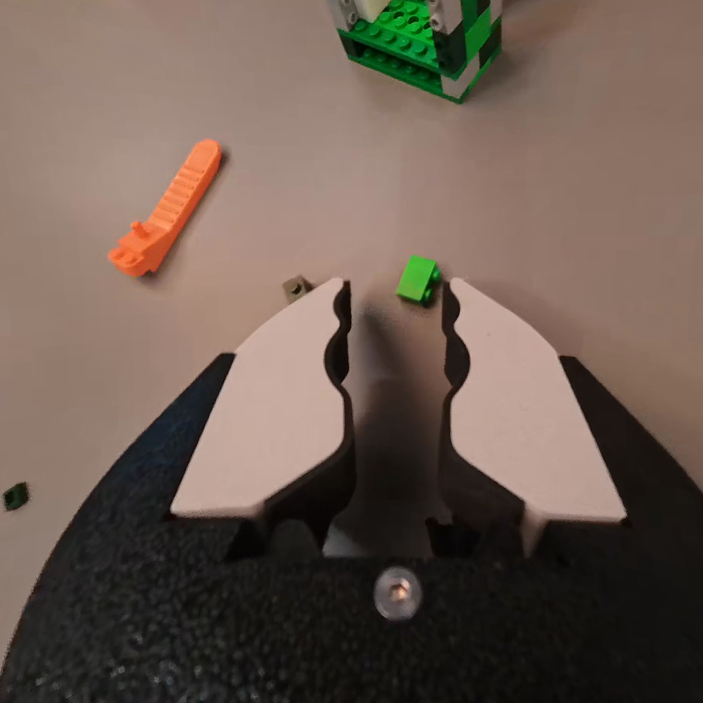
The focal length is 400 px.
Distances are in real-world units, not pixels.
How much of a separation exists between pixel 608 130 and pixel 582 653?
16.3 cm

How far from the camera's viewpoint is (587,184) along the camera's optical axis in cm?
13.3

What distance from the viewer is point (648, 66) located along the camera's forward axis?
5.22 inches

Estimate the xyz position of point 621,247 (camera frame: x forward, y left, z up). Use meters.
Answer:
(0.125, -0.094, 0.036)

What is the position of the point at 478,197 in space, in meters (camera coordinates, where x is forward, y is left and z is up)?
(0.146, -0.051, 0.061)

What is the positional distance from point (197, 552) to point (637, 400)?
12.3 centimetres

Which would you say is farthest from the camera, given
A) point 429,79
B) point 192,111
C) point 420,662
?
point 192,111

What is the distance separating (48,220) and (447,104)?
210 millimetres

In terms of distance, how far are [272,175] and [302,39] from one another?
8.0 centimetres

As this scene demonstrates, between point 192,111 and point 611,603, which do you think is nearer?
point 611,603

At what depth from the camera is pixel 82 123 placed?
0.764ft

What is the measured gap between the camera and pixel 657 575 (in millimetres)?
54

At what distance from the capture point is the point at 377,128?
16.8 cm

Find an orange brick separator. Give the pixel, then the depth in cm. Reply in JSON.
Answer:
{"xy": [167, 211], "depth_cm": 18.9}

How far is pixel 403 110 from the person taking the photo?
0.166 m

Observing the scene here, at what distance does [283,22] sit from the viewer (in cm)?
20.1

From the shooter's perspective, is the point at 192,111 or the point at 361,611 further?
the point at 192,111

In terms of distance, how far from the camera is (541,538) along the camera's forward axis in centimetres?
6.4

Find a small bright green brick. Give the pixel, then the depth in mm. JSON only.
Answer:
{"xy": [416, 279], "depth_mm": 140}
